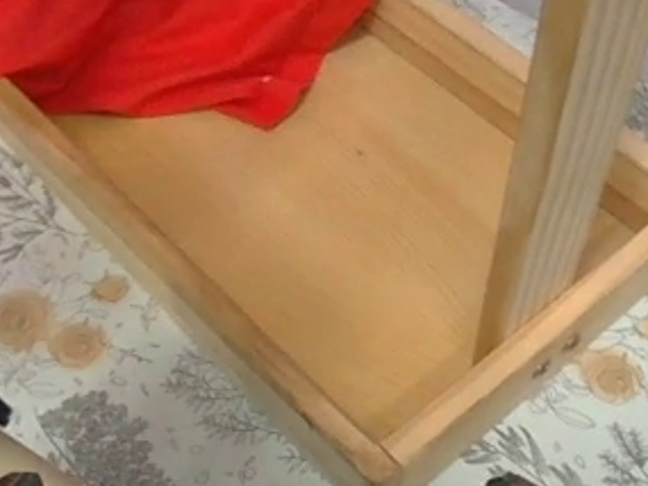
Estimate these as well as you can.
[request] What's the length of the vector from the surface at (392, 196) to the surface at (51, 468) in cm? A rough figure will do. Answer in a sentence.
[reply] Taking depth into account, the surface at (392, 196) and the surface at (51, 468) are 40 cm apart.
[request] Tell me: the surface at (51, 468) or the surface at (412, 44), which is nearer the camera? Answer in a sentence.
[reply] Between the surface at (51, 468) and the surface at (412, 44), the one that comes first in depth is the surface at (51, 468).
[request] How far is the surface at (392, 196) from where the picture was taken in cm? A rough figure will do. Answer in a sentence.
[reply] The distance from the camera to the surface at (392, 196) is 58 cm.
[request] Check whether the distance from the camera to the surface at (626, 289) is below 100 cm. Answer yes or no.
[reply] Yes
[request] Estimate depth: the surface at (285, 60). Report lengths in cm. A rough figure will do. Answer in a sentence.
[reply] From the viewpoint of this photo, the surface at (285, 60) is 62 cm away.
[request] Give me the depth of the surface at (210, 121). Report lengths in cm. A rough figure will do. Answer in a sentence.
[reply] The estimated depth of the surface at (210, 121) from the camera is 61 cm.
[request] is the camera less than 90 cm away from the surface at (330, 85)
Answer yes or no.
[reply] Yes
